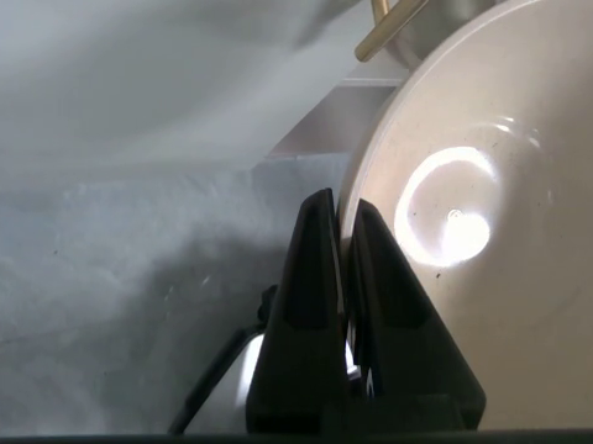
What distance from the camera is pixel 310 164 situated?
0.835 metres

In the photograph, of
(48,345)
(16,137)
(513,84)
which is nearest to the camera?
(513,84)

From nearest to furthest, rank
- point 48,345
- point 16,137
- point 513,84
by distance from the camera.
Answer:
point 513,84
point 16,137
point 48,345

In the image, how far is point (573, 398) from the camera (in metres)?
0.158

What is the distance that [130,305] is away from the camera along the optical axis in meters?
0.695

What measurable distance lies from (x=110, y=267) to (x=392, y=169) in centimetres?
64.8

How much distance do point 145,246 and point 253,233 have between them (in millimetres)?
196

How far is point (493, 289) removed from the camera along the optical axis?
7.13 inches

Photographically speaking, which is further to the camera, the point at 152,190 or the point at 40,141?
the point at 152,190

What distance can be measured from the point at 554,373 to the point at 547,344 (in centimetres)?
1.2

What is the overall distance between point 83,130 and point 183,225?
363 millimetres

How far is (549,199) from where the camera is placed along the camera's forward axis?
0.582 feet

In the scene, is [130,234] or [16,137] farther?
[130,234]

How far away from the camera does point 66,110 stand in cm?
33.5

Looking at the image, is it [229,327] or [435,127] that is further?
[229,327]

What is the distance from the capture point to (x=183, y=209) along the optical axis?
740 millimetres

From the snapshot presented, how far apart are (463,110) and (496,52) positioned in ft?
0.080

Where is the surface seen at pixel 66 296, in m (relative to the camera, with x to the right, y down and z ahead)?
(-0.377, 0.122, 0.663)

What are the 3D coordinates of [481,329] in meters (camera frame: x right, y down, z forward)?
(0.083, 0.048, 0.176)

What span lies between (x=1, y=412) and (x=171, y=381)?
0.821ft

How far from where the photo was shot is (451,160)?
0.170 meters

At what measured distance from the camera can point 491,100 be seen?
0.514ft

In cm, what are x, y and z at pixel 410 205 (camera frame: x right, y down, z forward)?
(4.9, -0.7, 17.0)
